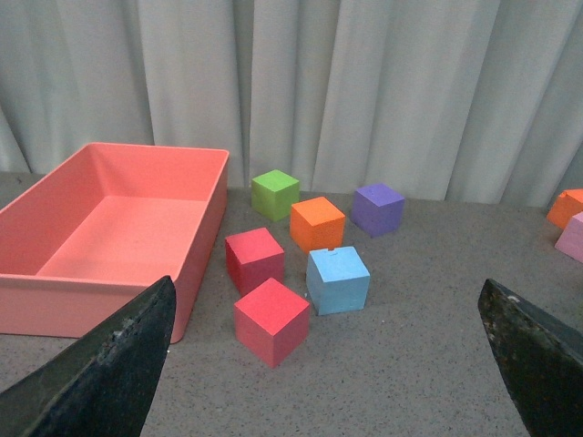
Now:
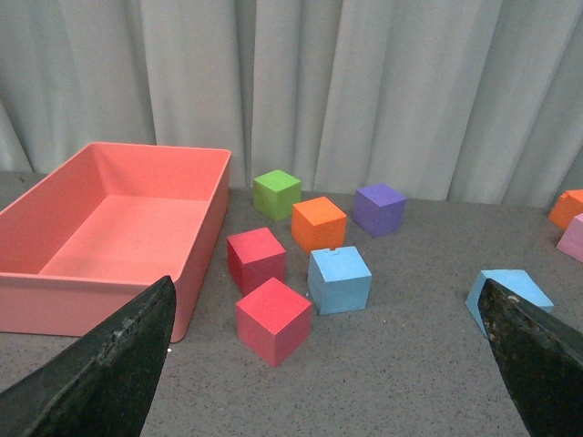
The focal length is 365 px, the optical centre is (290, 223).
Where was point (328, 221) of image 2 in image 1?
[326, 221]
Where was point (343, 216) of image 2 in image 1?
[342, 216]
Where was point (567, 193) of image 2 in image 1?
[566, 192]
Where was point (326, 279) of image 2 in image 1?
[325, 280]
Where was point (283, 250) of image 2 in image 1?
[282, 251]
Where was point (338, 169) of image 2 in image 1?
[336, 169]
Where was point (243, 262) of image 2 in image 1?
[242, 263]
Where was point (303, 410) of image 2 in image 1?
[302, 410]
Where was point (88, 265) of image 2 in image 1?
[86, 266]
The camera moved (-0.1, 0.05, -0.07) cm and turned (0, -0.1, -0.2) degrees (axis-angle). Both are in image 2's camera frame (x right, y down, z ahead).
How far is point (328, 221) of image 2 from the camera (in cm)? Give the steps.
Same point in image 1: (326, 221)
Lens distortion: small
Without the rotation = (326, 221) rotated by (0, 0.1, 0.2) degrees = (327, 221)
Parallax in x = 327 - 328 = -1 px, too small to triangulate
Depth ≈ 53.2 cm
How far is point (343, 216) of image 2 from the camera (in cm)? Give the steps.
Same point in image 1: (342, 216)
Lens distortion: small
Without the rotation = (342, 216) rotated by (0, 0.1, 0.2) degrees = (343, 216)
Parallax in x = 343 - 343 = 0 px, too small to triangulate
Depth ≈ 54.5 cm
